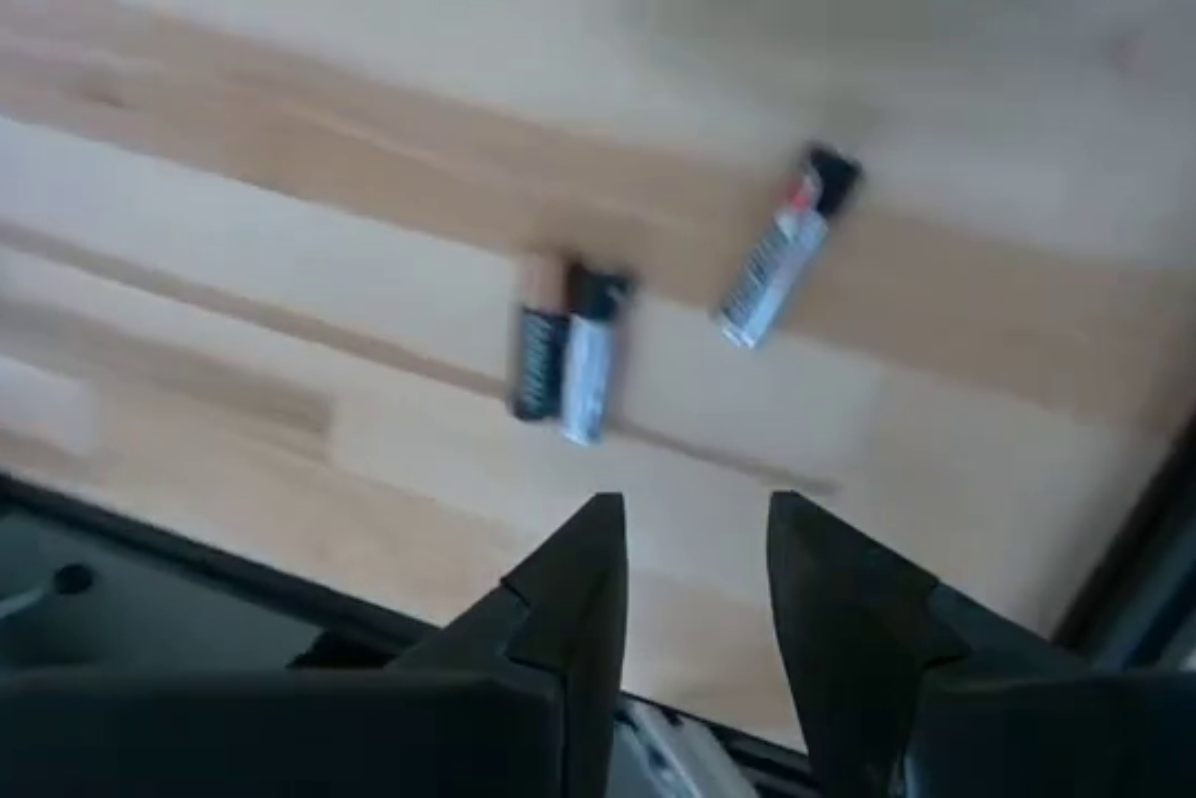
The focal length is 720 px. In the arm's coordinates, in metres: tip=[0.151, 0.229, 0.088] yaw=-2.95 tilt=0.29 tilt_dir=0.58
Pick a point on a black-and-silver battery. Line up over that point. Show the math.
Black-and-silver battery: at (822, 187)
Where the gripper would land: (755, 329)
Offset right in the image ≈ 0.012 m
Offset up in the image ≈ 0.036 m
Image right, in the arm's axes = (cos(yaw), sin(yaw)) = (cos(-2.95), sin(-2.95)) = (-0.982, -0.190)
Image up, in the arm's axes = (-sin(yaw), cos(yaw)) = (0.190, -0.982)
Move = offset right · image right + offset up · image up = 0.012 · (-0.982, -0.190) + 0.036 · (0.190, -0.982) = (-0.005, -0.038) m
New position = tip + move = (0.151, 0.229) + (-0.005, -0.038) = (0.146, 0.191) m
Distance to move = √((-0.005)² + (-0.038)²) = 0.038 m
Lined up before the move (within 0.02 m)? 0.038 ≥ 0.02, so no
